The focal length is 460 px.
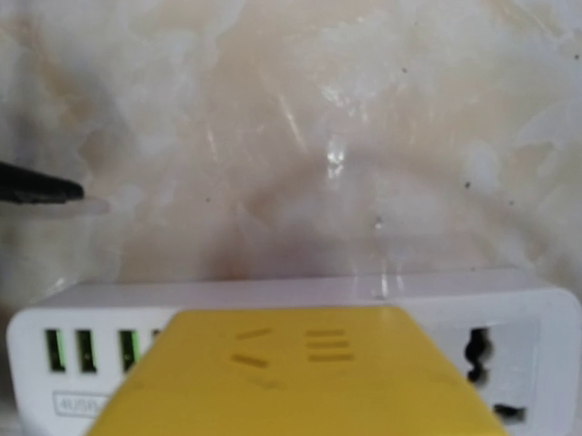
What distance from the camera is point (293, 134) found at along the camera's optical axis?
0.463 feet

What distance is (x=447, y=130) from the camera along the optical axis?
0.141m

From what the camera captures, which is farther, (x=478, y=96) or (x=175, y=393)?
(x=478, y=96)

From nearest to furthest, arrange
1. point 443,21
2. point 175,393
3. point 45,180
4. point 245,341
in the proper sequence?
point 175,393 → point 245,341 → point 45,180 → point 443,21

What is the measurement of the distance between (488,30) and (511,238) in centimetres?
6.9

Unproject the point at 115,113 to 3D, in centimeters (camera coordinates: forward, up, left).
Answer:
(14.1, 3.3, 5.4)

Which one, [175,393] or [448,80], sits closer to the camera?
[175,393]

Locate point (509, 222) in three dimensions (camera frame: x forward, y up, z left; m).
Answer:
(0.142, -0.002, -0.072)

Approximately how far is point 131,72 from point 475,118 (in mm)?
111

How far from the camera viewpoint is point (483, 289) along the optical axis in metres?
0.123

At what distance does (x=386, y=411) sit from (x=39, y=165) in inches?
5.26

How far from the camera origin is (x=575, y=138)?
14.0 cm

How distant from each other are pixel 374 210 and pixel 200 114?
6.1 centimetres

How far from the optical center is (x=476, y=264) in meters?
0.143

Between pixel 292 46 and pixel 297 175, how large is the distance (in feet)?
0.133

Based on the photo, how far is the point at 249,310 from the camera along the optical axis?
10.6 cm

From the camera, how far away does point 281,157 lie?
0.465 feet

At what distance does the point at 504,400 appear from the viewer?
115 mm

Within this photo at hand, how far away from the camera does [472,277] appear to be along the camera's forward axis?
0.139 m

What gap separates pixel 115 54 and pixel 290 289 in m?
0.093

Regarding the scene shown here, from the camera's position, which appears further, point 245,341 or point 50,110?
point 50,110

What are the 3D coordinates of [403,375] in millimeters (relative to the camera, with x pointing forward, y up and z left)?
(71, -25, -19)

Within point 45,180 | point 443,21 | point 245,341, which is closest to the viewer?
point 245,341
